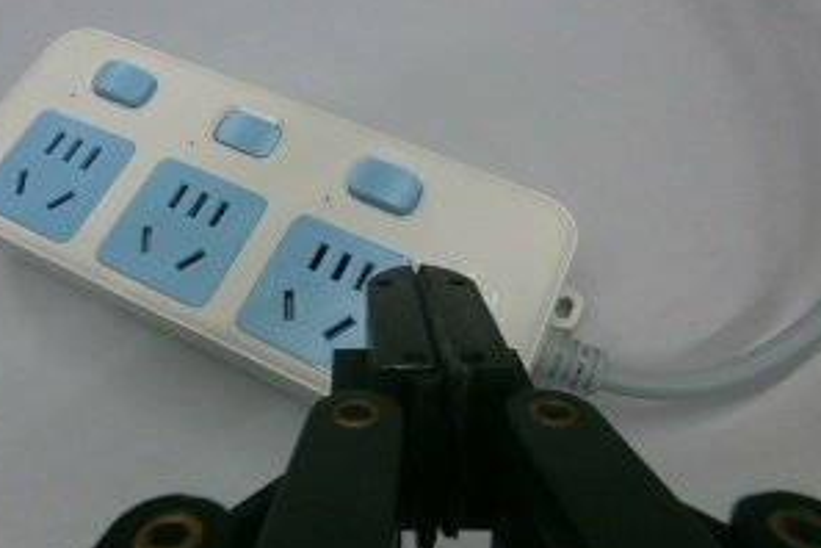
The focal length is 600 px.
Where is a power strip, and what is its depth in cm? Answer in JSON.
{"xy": [170, 184], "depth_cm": 16.0}
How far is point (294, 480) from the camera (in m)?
0.060
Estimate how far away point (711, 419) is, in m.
0.163
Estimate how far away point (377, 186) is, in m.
0.155
